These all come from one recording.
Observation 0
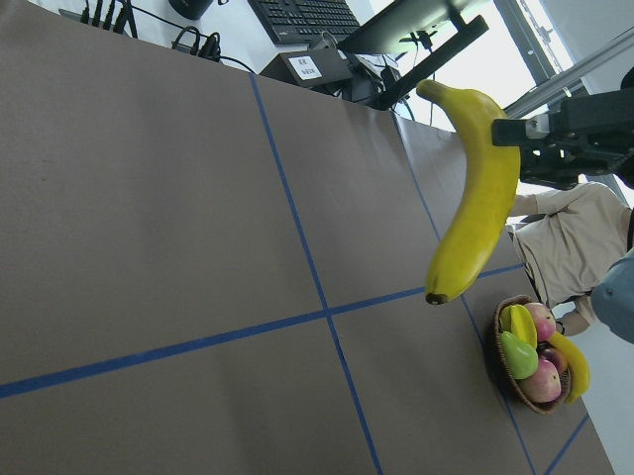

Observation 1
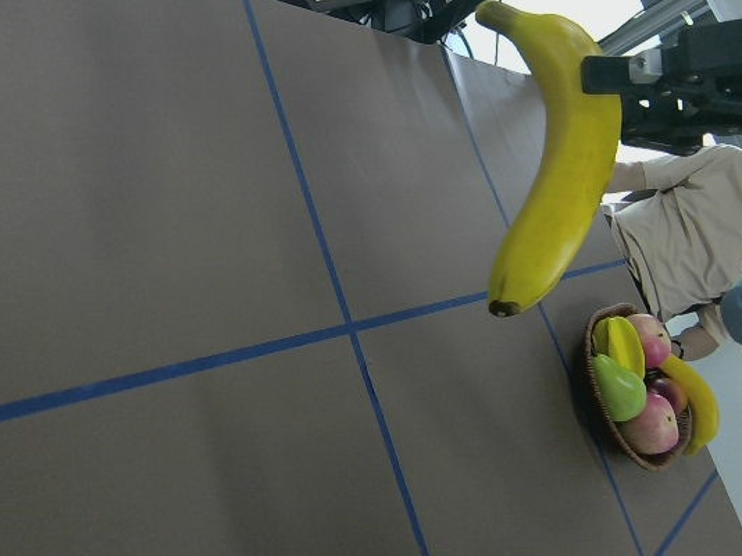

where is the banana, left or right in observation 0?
right
